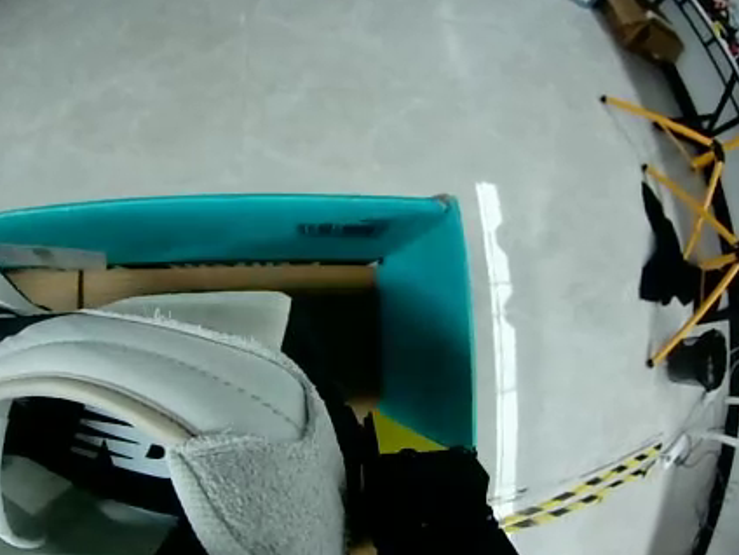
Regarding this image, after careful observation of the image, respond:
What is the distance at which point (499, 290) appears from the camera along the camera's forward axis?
1.164m

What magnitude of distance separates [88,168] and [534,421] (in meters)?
1.768

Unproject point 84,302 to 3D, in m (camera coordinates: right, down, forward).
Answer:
(-0.238, 0.021, 0.242)

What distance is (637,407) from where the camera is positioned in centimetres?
125.4

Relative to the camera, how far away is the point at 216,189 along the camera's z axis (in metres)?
1.026

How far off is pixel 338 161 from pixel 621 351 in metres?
1.335

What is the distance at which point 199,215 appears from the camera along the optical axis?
146 mm

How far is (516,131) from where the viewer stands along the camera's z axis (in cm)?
128.9

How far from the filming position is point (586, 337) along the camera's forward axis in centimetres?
122.1

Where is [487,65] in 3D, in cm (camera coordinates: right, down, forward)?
(51.4, -89.0, 132.5)

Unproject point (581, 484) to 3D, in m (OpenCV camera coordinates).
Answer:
(0.879, 0.823, 1.146)

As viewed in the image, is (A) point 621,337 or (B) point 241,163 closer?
(B) point 241,163

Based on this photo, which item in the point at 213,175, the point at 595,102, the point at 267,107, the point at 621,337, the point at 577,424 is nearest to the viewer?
the point at 213,175

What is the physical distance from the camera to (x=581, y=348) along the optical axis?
121.0cm

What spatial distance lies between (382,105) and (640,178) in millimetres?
1352

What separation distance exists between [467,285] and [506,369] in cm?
110.8

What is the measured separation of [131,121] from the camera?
1000mm

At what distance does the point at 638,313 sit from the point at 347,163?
1.373m

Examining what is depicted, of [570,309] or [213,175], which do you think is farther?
[570,309]

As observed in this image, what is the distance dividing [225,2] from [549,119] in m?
1.455

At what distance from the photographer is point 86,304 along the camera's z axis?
0.242 metres

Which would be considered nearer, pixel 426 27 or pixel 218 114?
pixel 218 114

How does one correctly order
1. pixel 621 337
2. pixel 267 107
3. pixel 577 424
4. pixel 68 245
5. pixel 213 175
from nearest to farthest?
pixel 68 245
pixel 213 175
pixel 267 107
pixel 577 424
pixel 621 337
